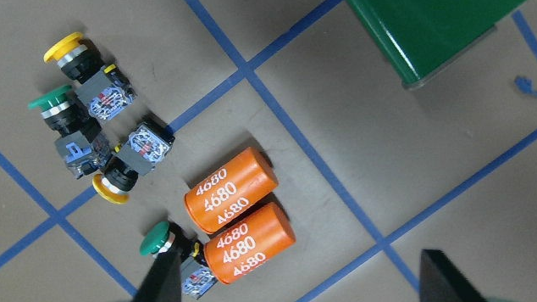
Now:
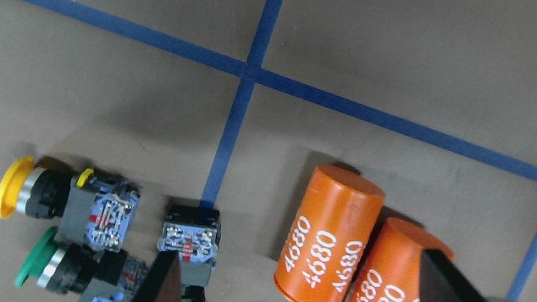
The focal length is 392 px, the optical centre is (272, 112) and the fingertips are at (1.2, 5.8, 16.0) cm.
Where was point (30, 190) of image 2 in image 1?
[74, 57]
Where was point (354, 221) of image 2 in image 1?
[252, 187]
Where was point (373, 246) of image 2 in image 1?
[253, 212]
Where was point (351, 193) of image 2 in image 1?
[260, 172]
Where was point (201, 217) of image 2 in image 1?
[163, 135]
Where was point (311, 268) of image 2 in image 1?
[211, 199]
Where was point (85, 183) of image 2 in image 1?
[109, 73]
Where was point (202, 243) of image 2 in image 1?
[157, 150]
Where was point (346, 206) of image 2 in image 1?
[253, 177]
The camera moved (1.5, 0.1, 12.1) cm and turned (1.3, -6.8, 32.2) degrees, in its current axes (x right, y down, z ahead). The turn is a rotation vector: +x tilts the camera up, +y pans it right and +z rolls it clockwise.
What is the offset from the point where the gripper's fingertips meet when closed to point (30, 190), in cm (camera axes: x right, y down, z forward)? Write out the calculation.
In image 1: (74, 57)
Lens distortion: small
With the camera's turn undone = (74, 57) rotated by (-1.3, 6.8, -32.2) degrees = (131, 164)
Parallax in x = 131 - 30 = 101 px
Pixels from centre = 131 - 272 = -141 px
Depth = (focal length * move right - pixels from centre * move ahead) / parallax = (392 * 1.5 - (-141) * 12.1) / 101 = (588 - (-1706.1)) / 101 = 2294.1 / 101 = 22.7 cm
Right of the camera = (x - centre x) * depth / focal length = (30 - 272) * 22.7 / 392 = -14.0 cm
Down from the camera = (y - centre y) * depth / focal length = (190 - 112) * 22.7 / 392 = 4.5 cm
From the fingertips = (right, down, depth) - fingertips = (-14.0, 4.5, 22.7) - (1.2, 5.8, 16.0) = (-15.2, -1.3, 6.7) cm
Between the fingers? no
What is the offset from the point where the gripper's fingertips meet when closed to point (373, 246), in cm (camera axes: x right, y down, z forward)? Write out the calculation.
In image 1: (253, 212)
Lens distortion: small
With the camera's turn undone = (253, 212) rotated by (-1.3, 6.8, -32.2) degrees = (357, 204)
Parallax in y = 204 - 246 = -42 px
Pixels from centre = 204 - 112 = 92 px
Depth = (focal length * move down - pixels from centre * move ahead) / parallax = (392 * 0.1 - 92 * 12.1) / (-42) = (39.2 - 1113.2) / (-42) = -1074 / (-42) = 25.6 cm
Right of the camera = (x - centre x) * depth / focal length = (373 - 272) * 25.6 / 392 = 6.6 cm
Down from the camera = (y - centre y) * depth / focal length = (246 - 112) * 25.6 / 392 = 8.8 cm
From the fingertips = (right, down, depth) - fingertips = (6.6, 8.8, 25.6) - (1.2, 5.8, 16.0) = (5.4, 3.0, 9.6) cm
Between the fingers? no
